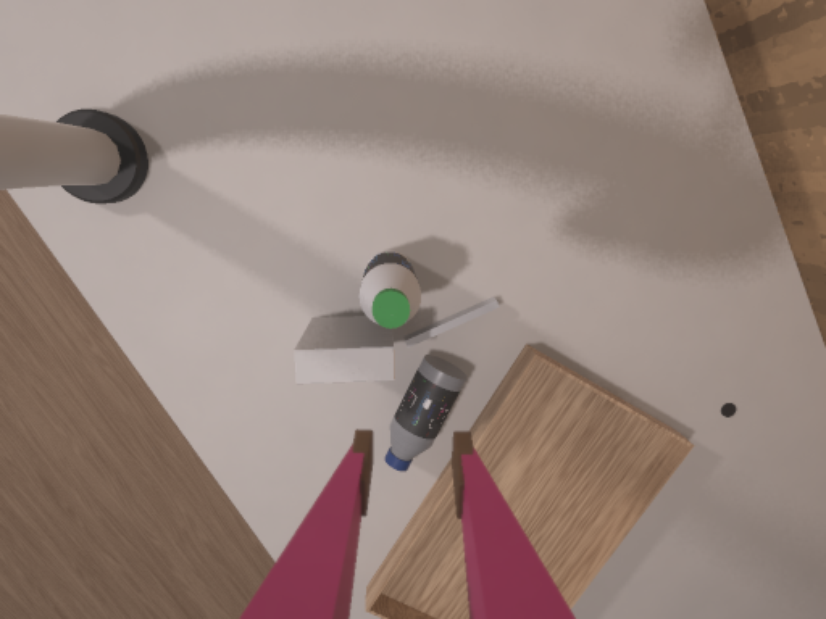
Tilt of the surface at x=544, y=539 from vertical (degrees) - 90 deg
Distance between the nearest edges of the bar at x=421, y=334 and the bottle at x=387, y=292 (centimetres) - 4 centimetres
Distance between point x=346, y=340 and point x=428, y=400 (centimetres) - 12 centimetres
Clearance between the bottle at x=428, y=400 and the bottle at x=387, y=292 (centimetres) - 7 centimetres
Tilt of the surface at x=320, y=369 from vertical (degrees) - 90 deg
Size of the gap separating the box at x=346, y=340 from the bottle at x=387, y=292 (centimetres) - 2 centimetres
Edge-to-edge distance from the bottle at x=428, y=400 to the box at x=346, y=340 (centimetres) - 3 centimetres
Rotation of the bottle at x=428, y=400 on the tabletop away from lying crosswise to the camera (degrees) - 64 deg
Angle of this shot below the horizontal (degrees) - 76 deg
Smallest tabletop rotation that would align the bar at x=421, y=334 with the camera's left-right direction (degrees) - 24 deg
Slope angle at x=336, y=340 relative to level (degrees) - 89 deg
